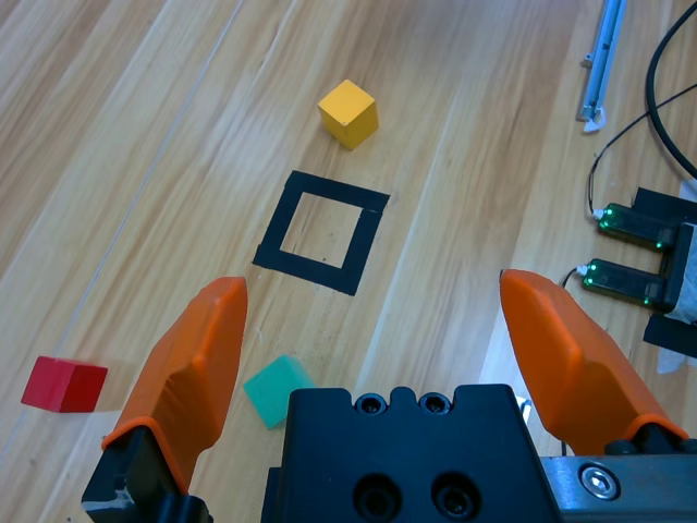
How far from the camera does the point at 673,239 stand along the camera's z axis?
331mm

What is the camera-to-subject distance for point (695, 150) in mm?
367

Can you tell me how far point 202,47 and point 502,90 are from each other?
0.346 m

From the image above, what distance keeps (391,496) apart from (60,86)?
2.087 ft

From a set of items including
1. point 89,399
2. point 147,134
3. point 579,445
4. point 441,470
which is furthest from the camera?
point 147,134

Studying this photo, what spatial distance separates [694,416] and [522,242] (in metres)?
0.175

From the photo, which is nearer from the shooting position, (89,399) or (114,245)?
(89,399)

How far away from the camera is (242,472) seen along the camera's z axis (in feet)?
1.137

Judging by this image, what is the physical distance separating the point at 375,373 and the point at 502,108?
0.278 meters

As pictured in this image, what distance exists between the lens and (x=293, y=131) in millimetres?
444

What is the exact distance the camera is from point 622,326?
33.3 cm

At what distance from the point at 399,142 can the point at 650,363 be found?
0.282m

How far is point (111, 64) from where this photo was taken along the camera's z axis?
519 millimetres

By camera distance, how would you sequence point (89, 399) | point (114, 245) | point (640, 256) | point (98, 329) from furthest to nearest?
point (114, 245) > point (98, 329) > point (89, 399) > point (640, 256)

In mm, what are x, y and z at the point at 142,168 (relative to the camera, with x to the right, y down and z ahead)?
(-222, -105, 461)

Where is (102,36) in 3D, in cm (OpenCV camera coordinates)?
(-31.0, -29.0, 53.8)

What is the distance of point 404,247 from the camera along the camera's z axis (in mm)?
384

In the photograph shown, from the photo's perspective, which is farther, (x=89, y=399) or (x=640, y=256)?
(x=89, y=399)

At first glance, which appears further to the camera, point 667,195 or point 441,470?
point 667,195

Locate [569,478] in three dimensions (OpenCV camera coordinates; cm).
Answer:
(3.6, 3.5, 6.9)

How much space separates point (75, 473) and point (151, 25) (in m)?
0.507

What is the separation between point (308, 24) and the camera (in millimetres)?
486

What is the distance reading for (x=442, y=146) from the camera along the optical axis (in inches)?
16.14
